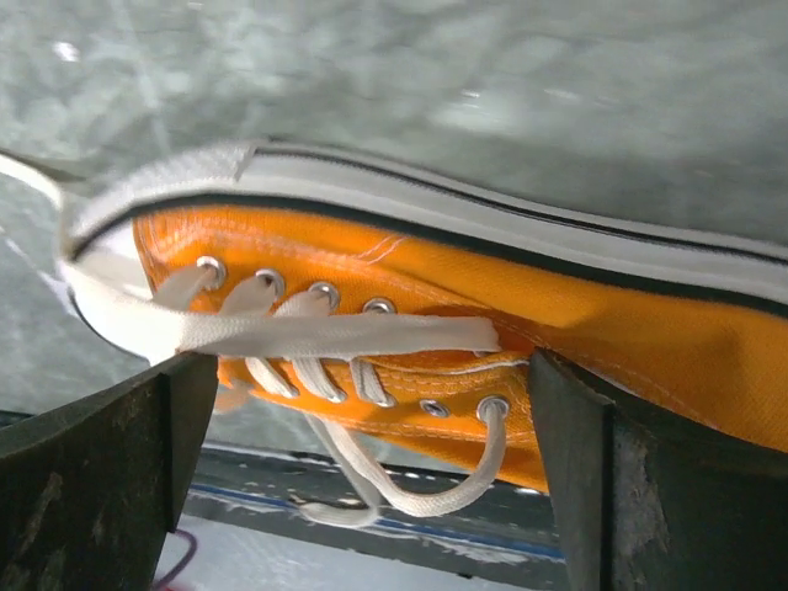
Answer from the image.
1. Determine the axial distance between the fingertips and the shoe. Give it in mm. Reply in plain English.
Still 8 mm.
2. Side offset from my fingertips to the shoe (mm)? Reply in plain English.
Estimate: 1 mm to the right.
